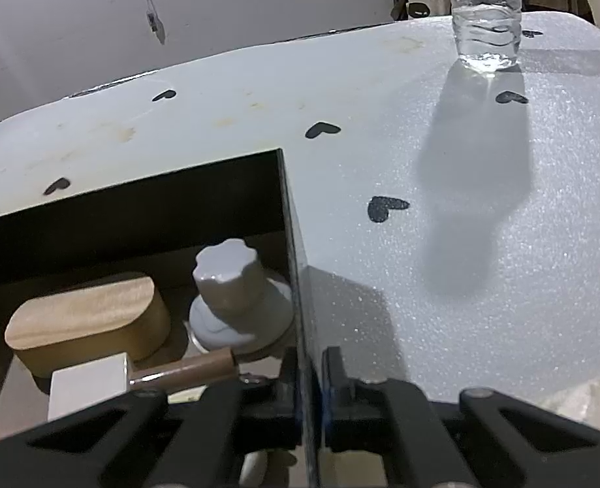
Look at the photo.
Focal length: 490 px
Query: I need to know which of the surface at <90, 141> and the surface at <205, 230> is farther from the camera. Format: JSON
Result: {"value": "surface at <90, 141>"}
Query: is the surface at <268, 1> closer than 200 centimeters to the camera
Format: JSON
Result: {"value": true}
Query: Give me the range from the camera to the surface at <230, 95>. Answer in cm. Format: JSON
Result: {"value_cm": 45.3}
Query: Check the photo: how much farther is the surface at <19, 19> than the surface at <245, 256>? Answer in cm. Format: JSON
Result: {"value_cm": 79.1}
